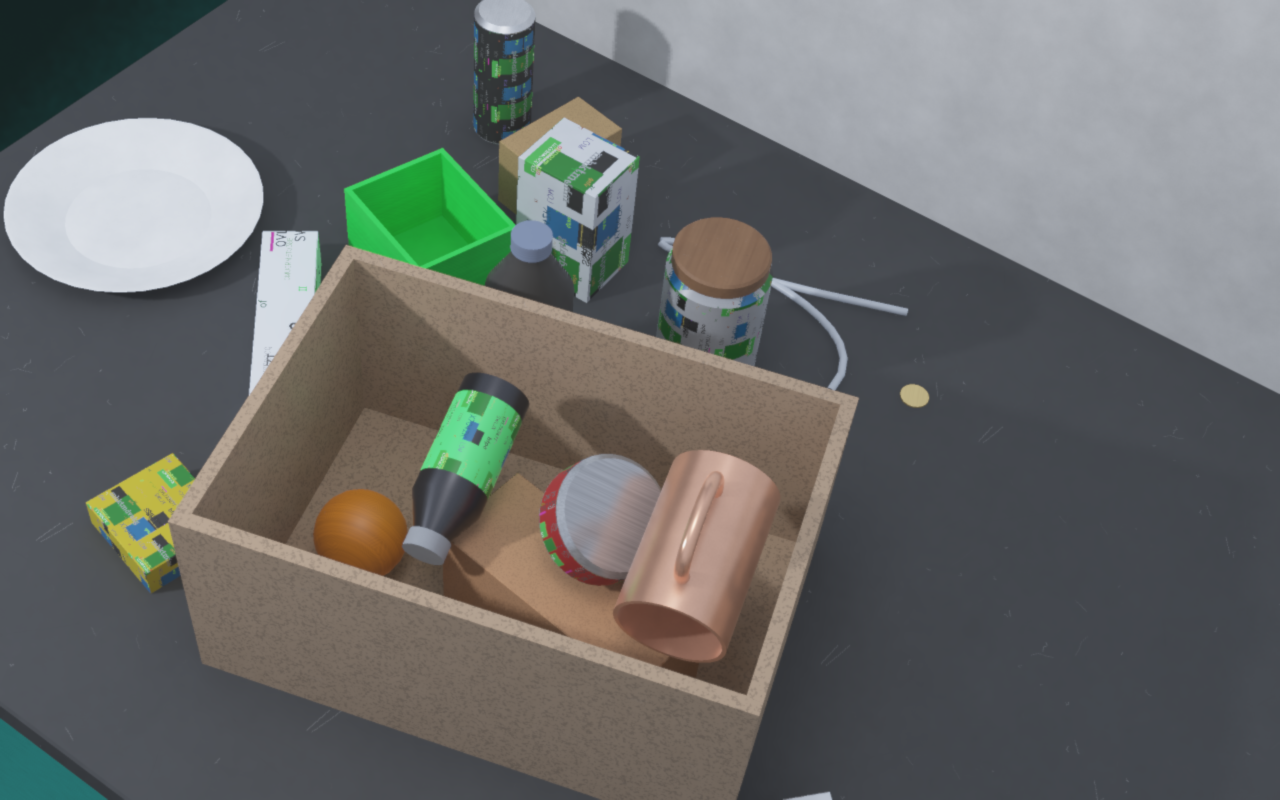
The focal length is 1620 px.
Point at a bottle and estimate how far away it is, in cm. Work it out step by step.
Pixel: (463, 464)
Edge pixels: (420, 560), (501, 379)
Size in pixels = sqrt((501 - 420)^2 + (560 - 379)^2) = 198 px
Physical size: about 13.7 cm
Distance from the camera = focal length * physical size / size in pixels = 1620 * 13.7 / 198 = 112.1 cm
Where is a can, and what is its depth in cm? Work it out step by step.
Pixel: (597, 517)
Edge pixels: (569, 575), (617, 455)
Size in pixels = sqrt((617 - 569)^2 + (575 - 455)^2) = 129 px
Physical size: about 8.6 cm
Distance from the camera = focal length * physical size / size in pixels = 1620 * 8.6 / 129 = 108.0 cm
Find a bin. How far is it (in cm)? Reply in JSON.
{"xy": [429, 219], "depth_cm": 142.0}
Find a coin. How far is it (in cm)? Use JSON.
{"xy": [914, 396], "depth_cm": 133.9}
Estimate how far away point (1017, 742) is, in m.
1.143
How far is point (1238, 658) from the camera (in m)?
1.204
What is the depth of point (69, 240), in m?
1.370
